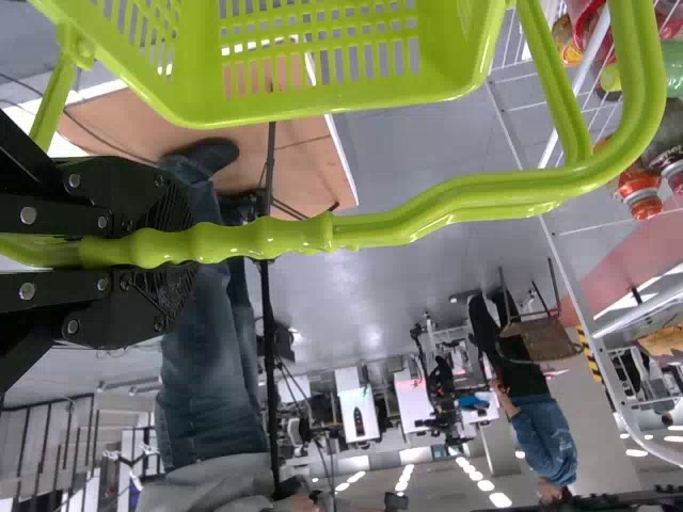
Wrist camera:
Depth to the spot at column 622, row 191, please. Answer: 59.8 cm.
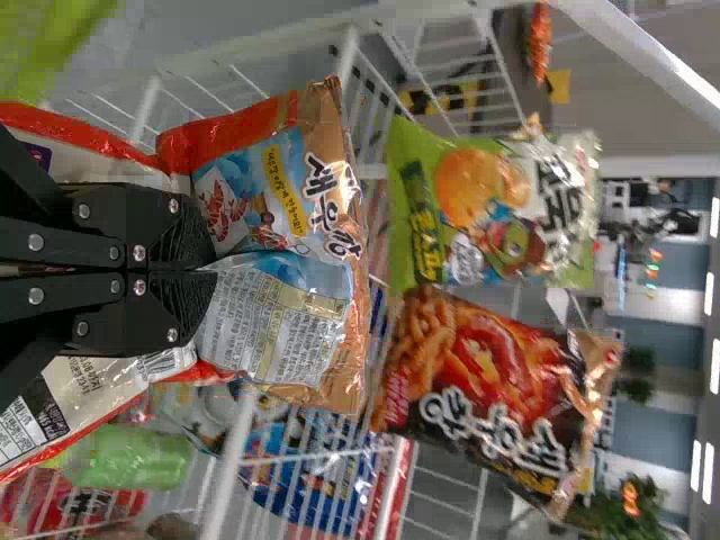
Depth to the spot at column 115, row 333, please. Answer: 12.4 cm.
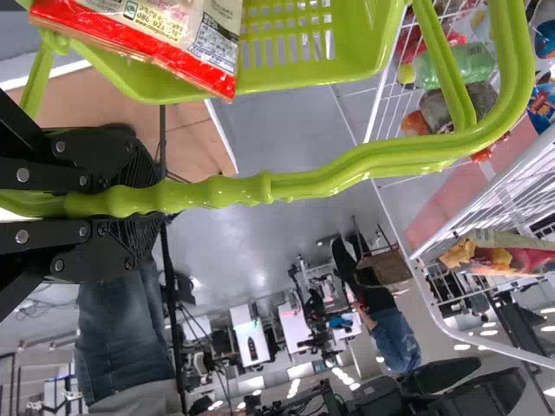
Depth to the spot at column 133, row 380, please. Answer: 98.5 cm.
